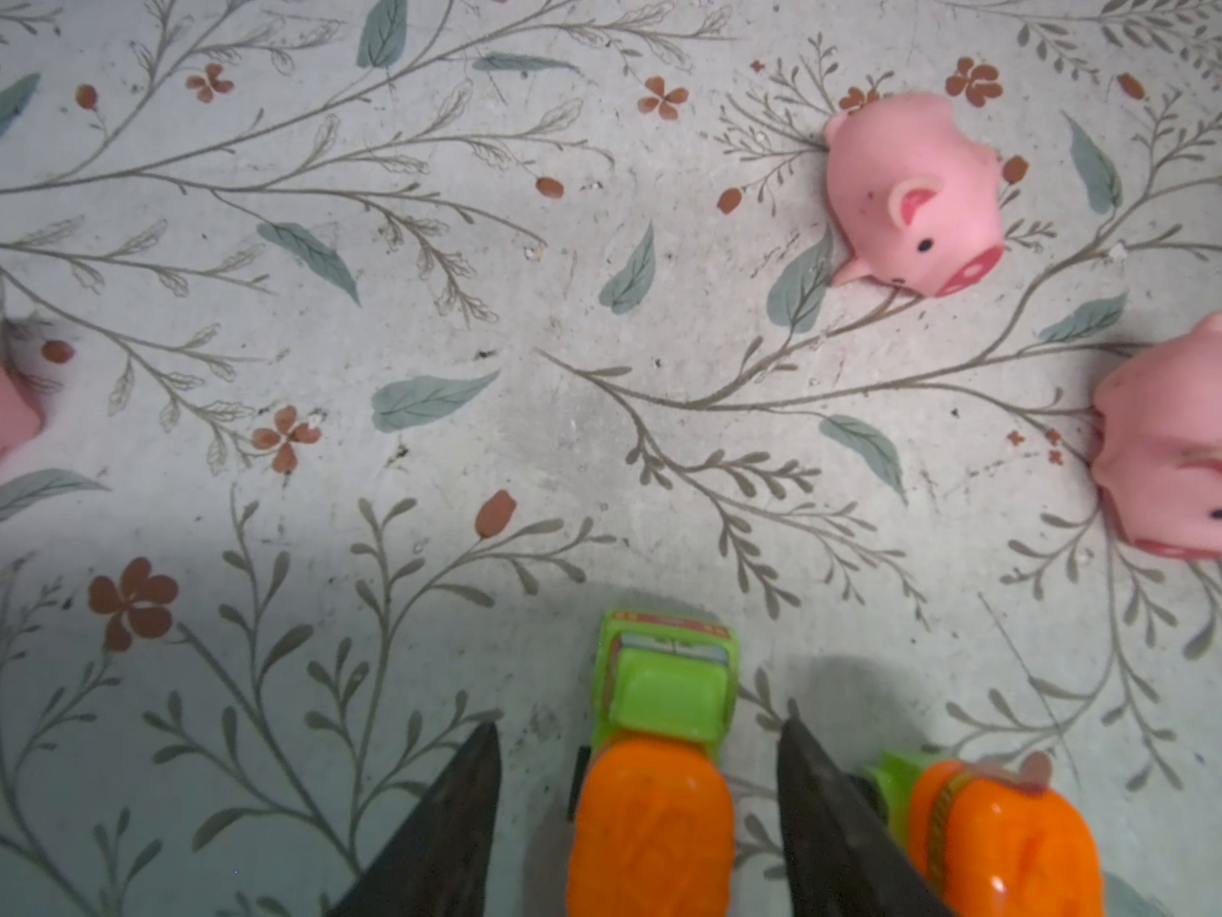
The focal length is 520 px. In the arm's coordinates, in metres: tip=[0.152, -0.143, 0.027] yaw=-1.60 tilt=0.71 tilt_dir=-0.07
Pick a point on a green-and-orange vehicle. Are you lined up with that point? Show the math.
Green-and-orange vehicle: at (648, 794)
Going straight down, the gripper lands at: (633, 756)
Offset right in the image ≈ 0.001 m
Offset up in the image ≈ -0.001 m
Image right, in the arm's axes = (cos(yaw), sin(yaw)) = (cos(-1.60), sin(-1.60)) = (-0.029, -1.000)
Image up, in the arm's axes = (-sin(yaw), cos(yaw)) = (1.000, -0.029)
Move = offset right × image right + offset up × image up = 0.001 × (-0.029, -1.000) + (-0.001) × (1.000, -0.029) = (-0.001, -0.001) m
Goal = tip + move = (0.152, -0.143) + (-0.001, -0.001) = (0.151, -0.144) m
Length of the move = √((-0.001)² + (-0.001)²) = 0.001 m
Lined up (within 0.02 m)? 0.001 < 0.02, so yes
